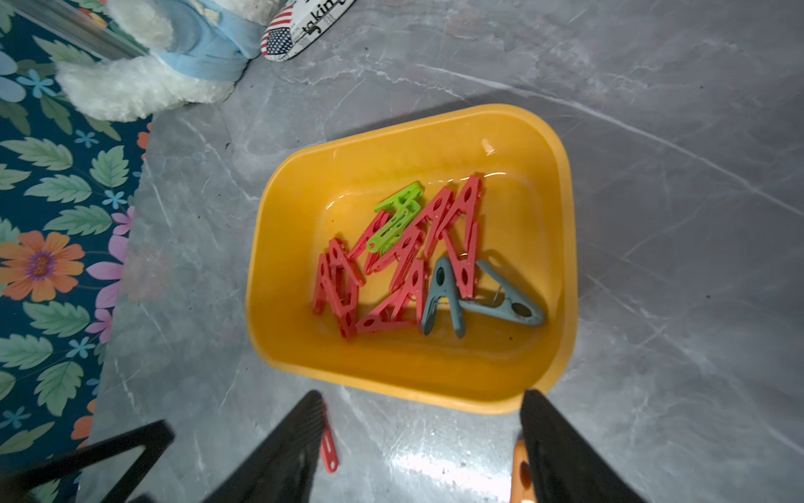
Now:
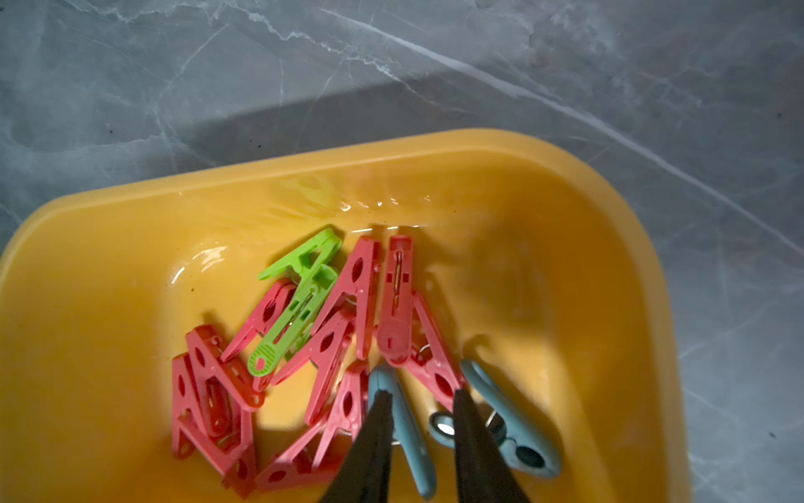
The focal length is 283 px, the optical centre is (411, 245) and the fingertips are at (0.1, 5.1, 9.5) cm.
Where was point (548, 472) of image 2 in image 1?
[534, 318]
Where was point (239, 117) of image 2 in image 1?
[366, 126]
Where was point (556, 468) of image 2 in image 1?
[539, 316]
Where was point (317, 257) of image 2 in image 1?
[409, 197]
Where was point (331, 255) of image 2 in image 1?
[416, 197]
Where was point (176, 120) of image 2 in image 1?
[332, 131]
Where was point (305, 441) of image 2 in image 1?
[388, 301]
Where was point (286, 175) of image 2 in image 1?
[391, 134]
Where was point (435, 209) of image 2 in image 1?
[476, 167]
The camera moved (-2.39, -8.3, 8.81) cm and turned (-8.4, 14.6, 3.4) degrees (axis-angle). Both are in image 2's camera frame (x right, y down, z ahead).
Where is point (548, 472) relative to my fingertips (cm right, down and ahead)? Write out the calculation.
In image 1: (534, 318)
Lens distortion: small
Without the rotation = (534, 318) rotated by (8.4, -14.6, -3.4) degrees = (456, 267)
Parallax in y = 267 - 472 = -205 px
Pixels from centre = 267 - 245 = 22 px
Depth = (focal length × move down - pixels from centre × move ahead) / parallax = (283 × (-8.3) - 22 × 8.81) / (-205) = (-2348.9 - 193.82) / (-205) = -2542.72 / (-205) = 12.4 cm
Right of the camera ≈ 6.0 cm
Down from the camera ≈ 9.3 cm
From the fingertips = (right, down, depth) - fingertips = (6.0, 9.3, 12.4) - (0.1, 5.1, 9.5) = (5.9, 4.2, 2.9) cm
Between the fingers? no
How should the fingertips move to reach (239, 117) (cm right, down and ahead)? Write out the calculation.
In image 1: (366, 126)
Lens distortion: small, but non-square pixels can throw off triangulation
Depth by eye ≈ 17.0 cm
Right of the camera ≈ -10.4 cm
Down from the camera ≈ -7.2 cm
From the fingertips = (right, down, depth) - fingertips = (-10.4, -7.2, 17.0) - (0.1, 5.1, 9.5) = (-10.5, -12.3, 7.5) cm
Between the fingers? no
